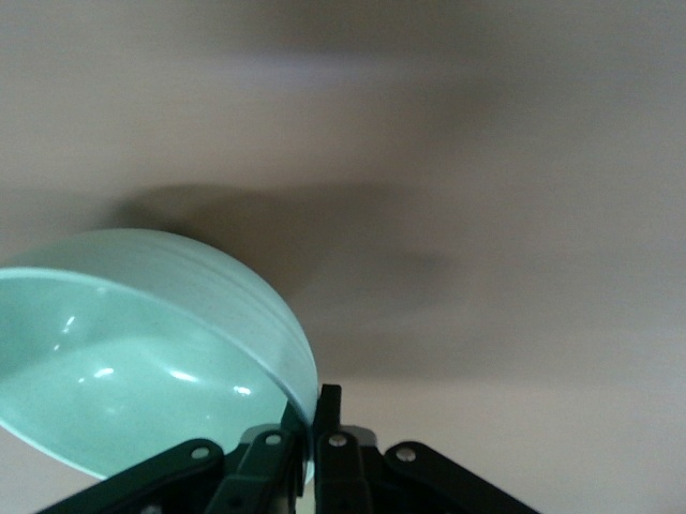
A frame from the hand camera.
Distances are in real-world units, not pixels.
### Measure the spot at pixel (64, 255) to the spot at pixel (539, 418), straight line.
0.247 m

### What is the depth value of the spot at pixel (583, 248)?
0.166 m

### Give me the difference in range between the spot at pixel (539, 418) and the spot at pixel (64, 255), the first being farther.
0.126 m

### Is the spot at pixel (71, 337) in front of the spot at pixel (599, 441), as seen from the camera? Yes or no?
yes

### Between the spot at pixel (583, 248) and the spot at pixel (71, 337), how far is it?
0.211 m

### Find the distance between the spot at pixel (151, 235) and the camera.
0.133 m

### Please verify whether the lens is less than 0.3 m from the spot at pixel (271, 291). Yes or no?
yes

